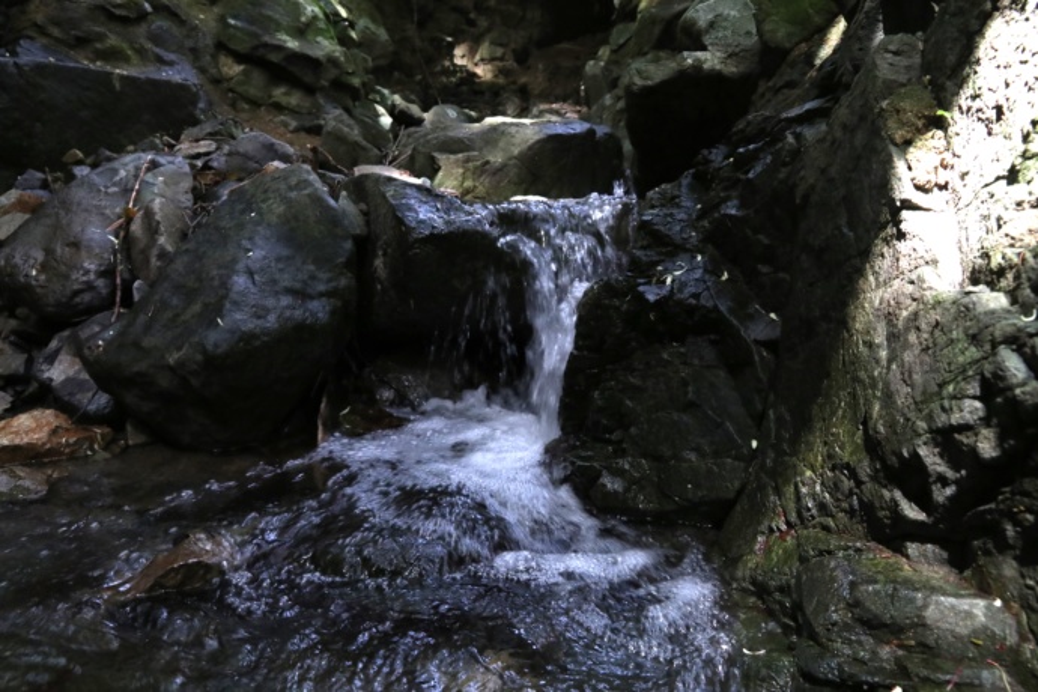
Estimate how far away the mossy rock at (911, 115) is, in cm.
264.3
